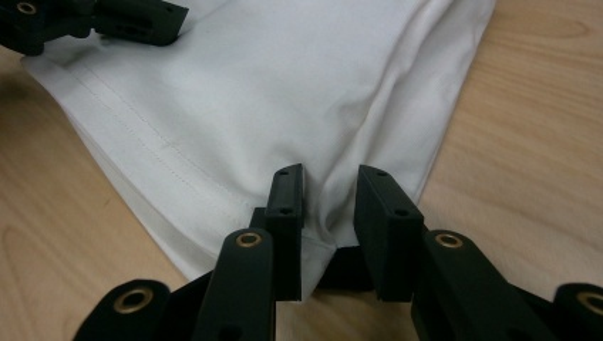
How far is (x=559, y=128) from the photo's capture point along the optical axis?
0.116 meters

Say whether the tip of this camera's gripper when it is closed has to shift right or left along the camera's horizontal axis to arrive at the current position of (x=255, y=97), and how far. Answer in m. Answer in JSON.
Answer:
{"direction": "left", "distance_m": 0.029}

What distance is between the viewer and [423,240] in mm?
68

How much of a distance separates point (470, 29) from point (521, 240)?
0.293 ft

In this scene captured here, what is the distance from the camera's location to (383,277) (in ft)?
0.239

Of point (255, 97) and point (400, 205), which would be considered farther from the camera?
point (255, 97)

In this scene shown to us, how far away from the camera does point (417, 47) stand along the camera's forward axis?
0.412 ft

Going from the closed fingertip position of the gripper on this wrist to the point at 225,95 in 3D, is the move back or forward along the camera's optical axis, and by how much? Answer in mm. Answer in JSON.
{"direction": "forward", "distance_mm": 27}

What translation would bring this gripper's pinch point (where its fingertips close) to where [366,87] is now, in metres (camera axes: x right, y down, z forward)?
(0.016, -0.038, 0.007)

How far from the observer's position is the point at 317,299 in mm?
99

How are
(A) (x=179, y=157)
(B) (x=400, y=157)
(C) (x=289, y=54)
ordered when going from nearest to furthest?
1. (B) (x=400, y=157)
2. (A) (x=179, y=157)
3. (C) (x=289, y=54)

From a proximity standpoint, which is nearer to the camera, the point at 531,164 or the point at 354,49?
the point at 531,164

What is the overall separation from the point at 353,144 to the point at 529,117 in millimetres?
73

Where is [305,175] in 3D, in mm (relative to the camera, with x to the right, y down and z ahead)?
(1, 2, 102)

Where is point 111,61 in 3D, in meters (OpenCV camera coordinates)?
(-0.104, -0.060, 0.169)

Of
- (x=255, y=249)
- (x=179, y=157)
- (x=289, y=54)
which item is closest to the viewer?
(x=255, y=249)

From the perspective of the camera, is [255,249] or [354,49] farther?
[354,49]

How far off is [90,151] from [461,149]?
0.168m

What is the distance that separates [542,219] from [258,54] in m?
0.135

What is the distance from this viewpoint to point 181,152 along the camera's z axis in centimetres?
12.6

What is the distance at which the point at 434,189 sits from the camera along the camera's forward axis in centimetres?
11.3

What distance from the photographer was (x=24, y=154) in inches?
6.26

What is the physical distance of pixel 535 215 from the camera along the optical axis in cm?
10.3

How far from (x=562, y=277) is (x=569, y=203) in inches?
1.01

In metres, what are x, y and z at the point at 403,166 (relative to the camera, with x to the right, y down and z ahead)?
(0.033, -0.001, 0.099)

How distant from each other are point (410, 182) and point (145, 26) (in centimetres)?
13.9

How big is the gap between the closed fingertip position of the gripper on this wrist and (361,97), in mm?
37
